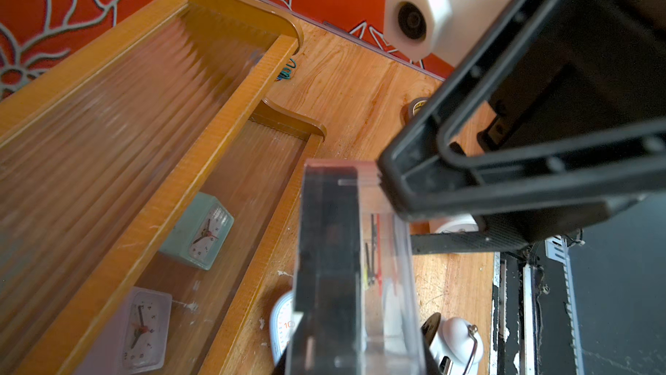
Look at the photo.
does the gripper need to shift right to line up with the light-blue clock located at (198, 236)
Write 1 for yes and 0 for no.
0
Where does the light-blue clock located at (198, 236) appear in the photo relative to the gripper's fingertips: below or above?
above
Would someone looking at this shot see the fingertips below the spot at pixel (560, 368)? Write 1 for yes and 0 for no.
0
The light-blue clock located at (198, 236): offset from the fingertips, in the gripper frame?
left 5.9 inches, then down 2.4 inches, then forward 5.0 inches
